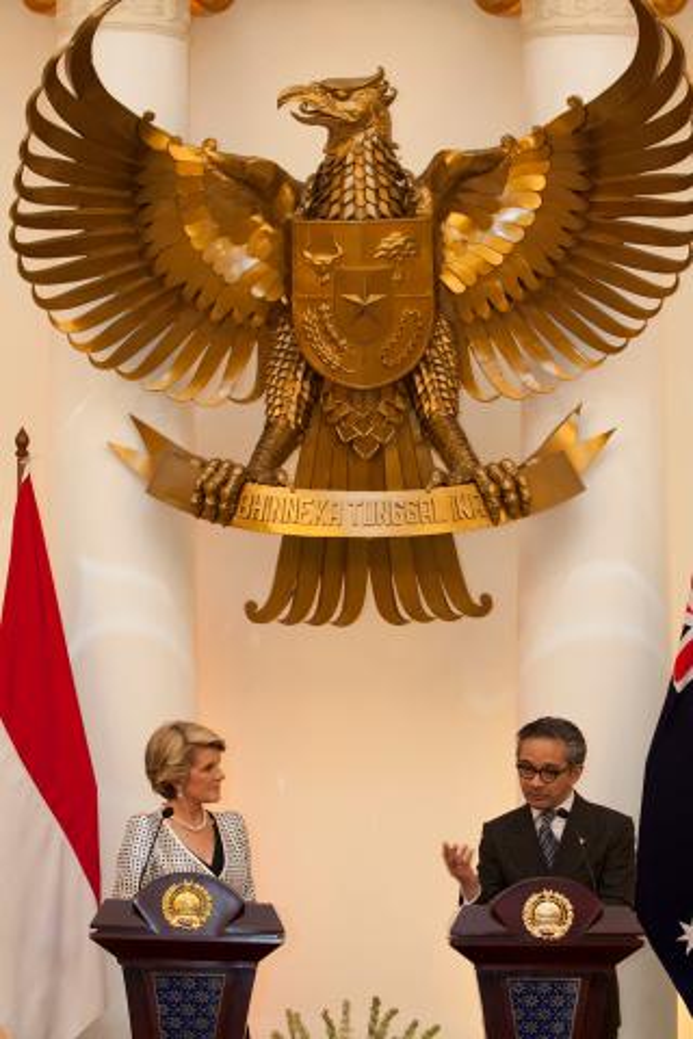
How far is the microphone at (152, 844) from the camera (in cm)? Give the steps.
Edges: (167, 806), (137, 892)
Actual span across the line of sight ~ 22.4 cm
Span in pixels = sqrt((167 - 137)**2 + (892 - 806)**2) = 91 px
Focal length ~ 4680 px
Depth = focal length * actual span / span in pixels = 4680 * 22.4 / 91 = 1152.0 cm
